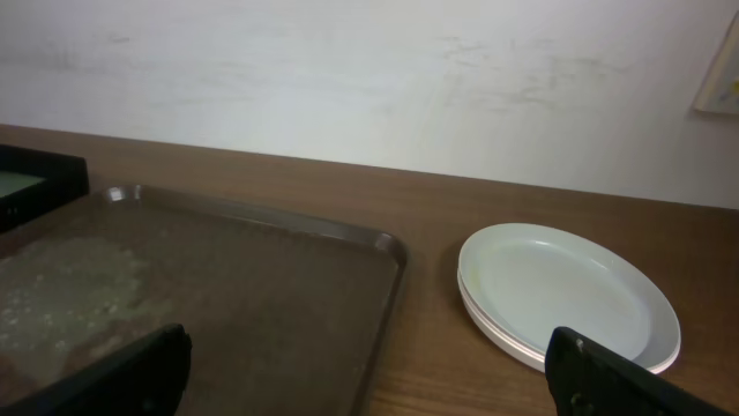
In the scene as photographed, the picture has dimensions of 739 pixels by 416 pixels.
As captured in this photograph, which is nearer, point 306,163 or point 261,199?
point 261,199

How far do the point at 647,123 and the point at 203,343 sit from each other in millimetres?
619

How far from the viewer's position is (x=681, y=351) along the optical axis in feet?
1.043

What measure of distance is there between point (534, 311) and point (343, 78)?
41.8 cm

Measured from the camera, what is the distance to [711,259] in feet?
1.462

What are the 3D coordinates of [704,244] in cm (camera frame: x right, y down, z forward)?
(43.3, 4.8, 47.4)

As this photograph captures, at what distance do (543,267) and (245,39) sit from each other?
522 mm

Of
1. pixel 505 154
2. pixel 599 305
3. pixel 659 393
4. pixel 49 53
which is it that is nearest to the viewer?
pixel 659 393

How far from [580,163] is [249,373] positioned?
541 mm

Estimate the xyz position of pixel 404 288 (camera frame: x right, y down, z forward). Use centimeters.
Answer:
(3.6, 7.6, 35.1)

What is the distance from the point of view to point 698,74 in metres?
0.488

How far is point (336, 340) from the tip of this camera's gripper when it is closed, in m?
0.225

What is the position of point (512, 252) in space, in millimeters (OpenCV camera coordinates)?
(159, 50, 408)

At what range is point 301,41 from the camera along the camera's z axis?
1.833ft

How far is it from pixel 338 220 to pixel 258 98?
27.7cm

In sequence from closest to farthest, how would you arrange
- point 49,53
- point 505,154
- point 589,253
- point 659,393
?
point 659,393 < point 589,253 < point 505,154 < point 49,53

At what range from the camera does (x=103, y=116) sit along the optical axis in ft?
2.234

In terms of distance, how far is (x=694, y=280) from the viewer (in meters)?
0.408

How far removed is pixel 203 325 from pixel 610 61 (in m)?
0.580

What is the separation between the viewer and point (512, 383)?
281mm

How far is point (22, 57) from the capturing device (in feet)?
2.147

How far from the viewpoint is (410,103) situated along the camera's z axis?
1.880 ft

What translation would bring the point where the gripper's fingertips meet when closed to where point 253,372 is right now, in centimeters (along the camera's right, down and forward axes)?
(-8.3, 8.8, 18.0)

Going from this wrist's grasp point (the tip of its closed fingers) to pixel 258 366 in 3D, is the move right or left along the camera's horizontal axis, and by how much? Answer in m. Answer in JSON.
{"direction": "left", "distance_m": 0.081}

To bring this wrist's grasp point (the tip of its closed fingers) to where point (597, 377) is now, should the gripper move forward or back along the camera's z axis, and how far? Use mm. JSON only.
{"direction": "back", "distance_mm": 21}

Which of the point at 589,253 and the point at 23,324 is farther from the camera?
the point at 589,253

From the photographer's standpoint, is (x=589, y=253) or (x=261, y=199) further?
(x=261, y=199)
